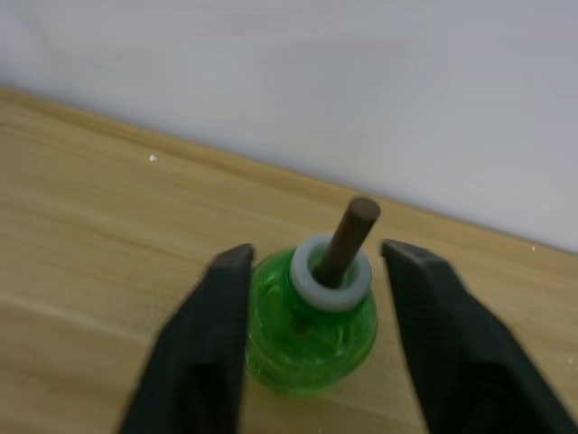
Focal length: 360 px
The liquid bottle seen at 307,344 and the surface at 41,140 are 14.7 centimeters apart.
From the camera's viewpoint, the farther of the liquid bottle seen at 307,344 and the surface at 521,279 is the surface at 521,279.
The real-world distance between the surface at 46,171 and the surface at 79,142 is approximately 2.1 centimeters.
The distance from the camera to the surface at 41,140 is 15.4 centimeters.
